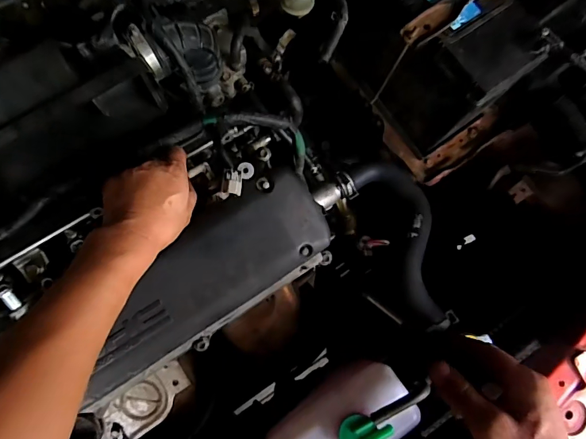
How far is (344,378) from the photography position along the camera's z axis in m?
0.511

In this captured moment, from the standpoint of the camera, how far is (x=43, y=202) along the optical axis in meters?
0.456

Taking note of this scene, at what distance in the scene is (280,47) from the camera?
851 mm

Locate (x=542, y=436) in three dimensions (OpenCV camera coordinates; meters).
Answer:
(0.179, 0.156, 0.313)

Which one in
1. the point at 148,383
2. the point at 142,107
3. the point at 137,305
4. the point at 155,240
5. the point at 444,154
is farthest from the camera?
the point at 444,154

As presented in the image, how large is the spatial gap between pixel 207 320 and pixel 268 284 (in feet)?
0.259

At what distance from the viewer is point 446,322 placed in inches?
21.68

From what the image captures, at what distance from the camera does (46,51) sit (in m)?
0.411

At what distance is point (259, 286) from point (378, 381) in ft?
0.577

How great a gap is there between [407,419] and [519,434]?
0.601ft

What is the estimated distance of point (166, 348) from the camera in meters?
0.467

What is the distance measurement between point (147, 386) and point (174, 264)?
0.208 metres

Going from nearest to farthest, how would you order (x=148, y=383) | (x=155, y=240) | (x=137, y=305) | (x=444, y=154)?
(x=155, y=240) < (x=137, y=305) < (x=148, y=383) < (x=444, y=154)

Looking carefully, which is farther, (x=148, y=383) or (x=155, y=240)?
(x=148, y=383)

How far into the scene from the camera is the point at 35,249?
0.488m

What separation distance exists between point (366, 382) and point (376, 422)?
0.043 meters

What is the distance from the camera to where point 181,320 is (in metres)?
0.463

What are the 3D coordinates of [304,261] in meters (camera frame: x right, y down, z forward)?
(0.013, 0.050, 0.499)

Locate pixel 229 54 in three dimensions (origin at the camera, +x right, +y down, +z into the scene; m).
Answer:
(-0.088, -0.229, 0.561)

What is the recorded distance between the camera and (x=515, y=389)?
337mm

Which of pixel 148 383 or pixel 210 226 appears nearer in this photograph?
pixel 210 226

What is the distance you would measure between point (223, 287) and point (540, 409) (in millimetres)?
312

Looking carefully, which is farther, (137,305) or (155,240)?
(137,305)
